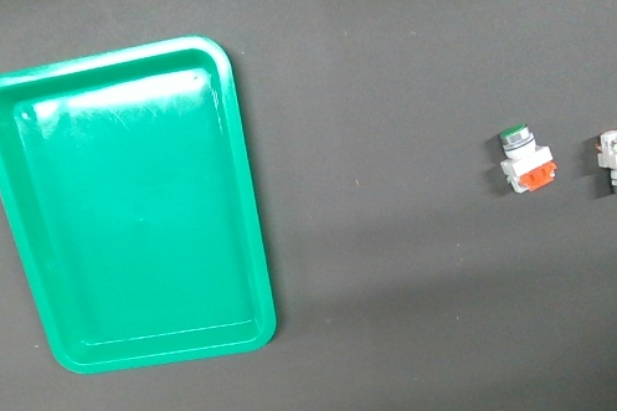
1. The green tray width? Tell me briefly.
roughly 26.4 centimetres
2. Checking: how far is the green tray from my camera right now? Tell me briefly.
51.6 centimetres.
